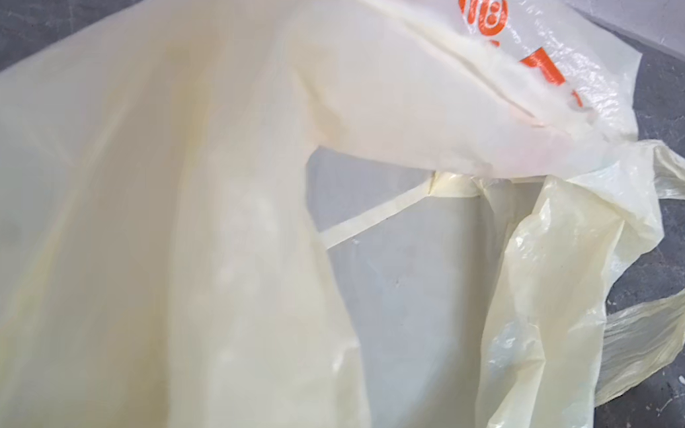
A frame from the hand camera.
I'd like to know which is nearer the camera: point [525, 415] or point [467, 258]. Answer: point [525, 415]
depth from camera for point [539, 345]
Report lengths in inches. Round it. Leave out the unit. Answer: 10
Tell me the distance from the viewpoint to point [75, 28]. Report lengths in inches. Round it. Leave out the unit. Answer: 10
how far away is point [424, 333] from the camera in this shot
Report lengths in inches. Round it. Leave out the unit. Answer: 11
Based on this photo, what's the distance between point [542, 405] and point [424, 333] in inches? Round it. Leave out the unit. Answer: 3
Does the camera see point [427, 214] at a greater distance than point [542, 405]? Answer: yes
